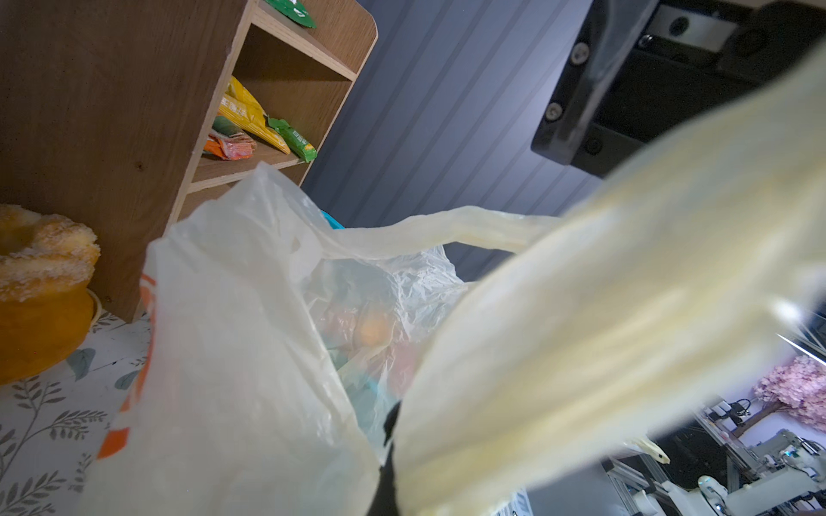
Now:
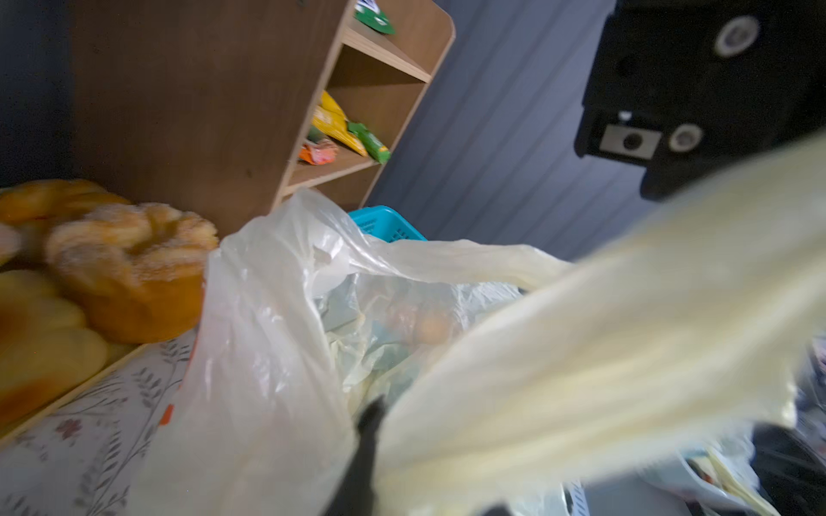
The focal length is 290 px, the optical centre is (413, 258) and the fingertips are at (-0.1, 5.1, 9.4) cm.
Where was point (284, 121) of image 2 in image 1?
[183, 103]
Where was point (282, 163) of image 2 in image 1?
[184, 154]
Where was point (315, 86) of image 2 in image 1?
[222, 66]
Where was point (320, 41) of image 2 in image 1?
[225, 18]
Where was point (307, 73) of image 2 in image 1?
[211, 52]
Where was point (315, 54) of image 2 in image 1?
[219, 31]
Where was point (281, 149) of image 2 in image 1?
[182, 137]
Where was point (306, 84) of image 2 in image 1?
[210, 63]
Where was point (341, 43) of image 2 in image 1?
[251, 23]
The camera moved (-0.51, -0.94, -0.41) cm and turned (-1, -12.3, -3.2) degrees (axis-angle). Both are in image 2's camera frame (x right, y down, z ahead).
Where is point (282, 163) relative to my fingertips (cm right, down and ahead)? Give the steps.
Match in image 1: (184, 154)
Lens distortion: small
Corrected for the turn = (184, 154) rotated by (1, 12.3, 3.2) degrees = (276, 152)
Parallax in y = 152 − 163 = -11 px
Pixels from centre = 152 − 258 = -106 px
Depth = (focal length × move down − pixels from centre × move ahead) ÷ parallax = (290 × (-0.94) − (-106) × (-0.41)) ÷ (-11) = (-272.6 − 43.46) ÷ (-11) = -316.06 ÷ (-11) = 28.7 cm
Right of the camera ≈ -12.9 cm
Down from the camera ≈ -8.8 cm
Offset = (right, down, depth) − fingertips = (-12.9, -8.8, 28.7) − (-0.1, 5.1, 9.4) = (-12.8, -13.9, 19.3) cm
Would the fingertips close on that exact spot? no
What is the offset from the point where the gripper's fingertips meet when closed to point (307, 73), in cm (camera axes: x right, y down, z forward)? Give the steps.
Match in image 1: (211, 52)
Lens distortion: small
Corrected for the turn = (211, 52) rotated by (1, 12.3, 3.2) degrees = (301, 59)
Parallax in y = 59 − 73 = -14 px
Pixels from centre = 59 − 258 = -199 px
Depth = (focal length × move down − pixels from centre × move ahead) ÷ parallax = (290 × (-0.94) − (-199) × (-0.41)) ÷ (-14) = (-272.6 − 81.59) ÷ (-14) = -354.19 ÷ (-14) = 25.3 cm
Right of the camera ≈ -9.3 cm
Down from the camera ≈ -15.1 cm
Offset = (right, down, depth) − fingertips = (-9.3, -15.1, 25.3) − (-0.1, 5.1, 9.4) = (-9.2, -20.2, 15.9) cm
Would the fingertips close on that exact spot? no
